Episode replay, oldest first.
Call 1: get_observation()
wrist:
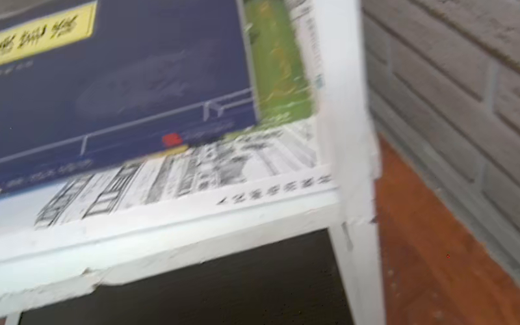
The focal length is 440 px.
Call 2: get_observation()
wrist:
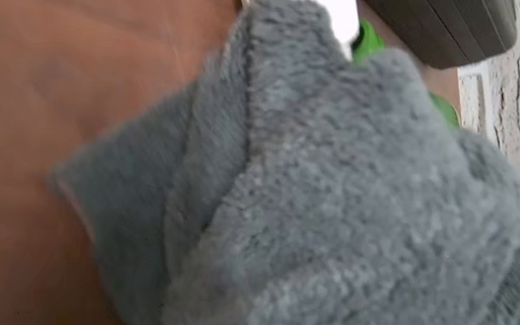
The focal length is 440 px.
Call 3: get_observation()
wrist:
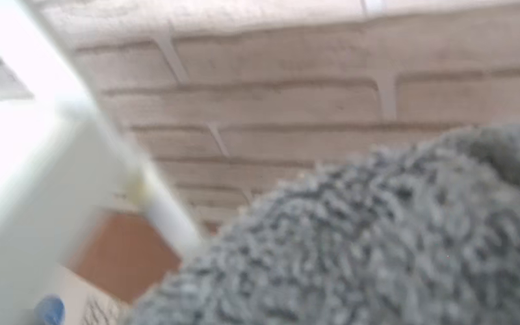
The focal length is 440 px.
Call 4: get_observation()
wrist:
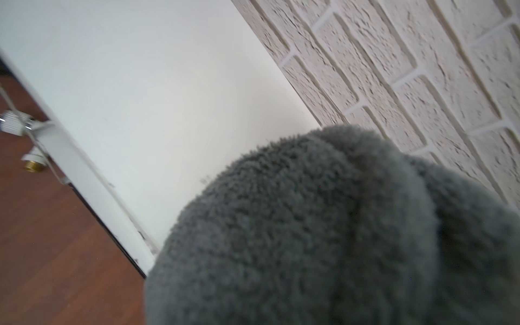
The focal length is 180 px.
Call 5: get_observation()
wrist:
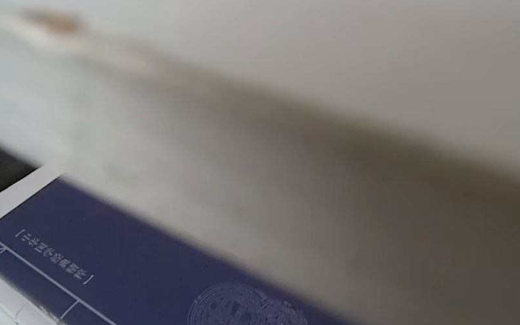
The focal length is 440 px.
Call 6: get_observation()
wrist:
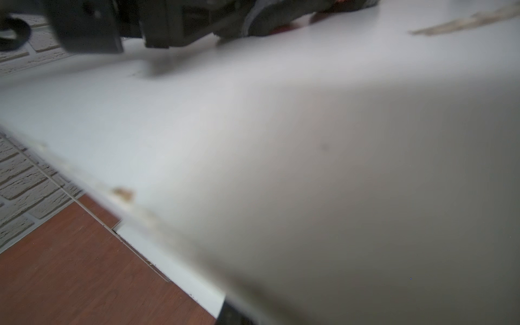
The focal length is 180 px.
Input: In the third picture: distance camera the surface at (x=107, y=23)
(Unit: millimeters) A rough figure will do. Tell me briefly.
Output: Looks like 366 mm.
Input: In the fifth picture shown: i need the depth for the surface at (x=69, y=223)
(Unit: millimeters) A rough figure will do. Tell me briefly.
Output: Somewhere near 215 mm.
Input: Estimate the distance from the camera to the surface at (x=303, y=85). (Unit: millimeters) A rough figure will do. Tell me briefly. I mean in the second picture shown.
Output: Estimated at 77 mm.
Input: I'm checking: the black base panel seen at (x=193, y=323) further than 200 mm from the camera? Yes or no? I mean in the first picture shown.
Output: Yes.
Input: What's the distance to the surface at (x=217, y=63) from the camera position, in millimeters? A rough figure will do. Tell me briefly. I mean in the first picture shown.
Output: 181 mm.
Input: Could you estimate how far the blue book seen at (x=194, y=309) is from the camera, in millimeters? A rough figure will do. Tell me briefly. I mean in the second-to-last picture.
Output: Depth: 175 mm.
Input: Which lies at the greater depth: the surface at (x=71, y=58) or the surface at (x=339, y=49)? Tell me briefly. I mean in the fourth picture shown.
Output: My answer is the surface at (x=339, y=49).
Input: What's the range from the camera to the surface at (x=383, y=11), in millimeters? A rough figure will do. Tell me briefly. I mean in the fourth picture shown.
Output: Estimated at 303 mm.
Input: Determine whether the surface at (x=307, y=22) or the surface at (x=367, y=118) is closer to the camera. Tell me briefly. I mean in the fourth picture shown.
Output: The surface at (x=307, y=22) is nearer the lens.
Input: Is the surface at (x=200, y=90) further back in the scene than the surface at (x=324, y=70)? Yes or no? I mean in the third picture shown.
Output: Yes.
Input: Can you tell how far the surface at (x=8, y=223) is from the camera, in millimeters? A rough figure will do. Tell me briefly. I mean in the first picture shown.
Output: Its depth is about 163 mm.
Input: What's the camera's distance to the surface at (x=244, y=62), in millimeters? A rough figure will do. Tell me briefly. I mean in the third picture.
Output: The camera is 356 mm from the surface at (x=244, y=62).
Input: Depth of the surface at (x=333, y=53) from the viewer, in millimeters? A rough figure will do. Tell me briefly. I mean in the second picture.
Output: Estimated at 79 mm.
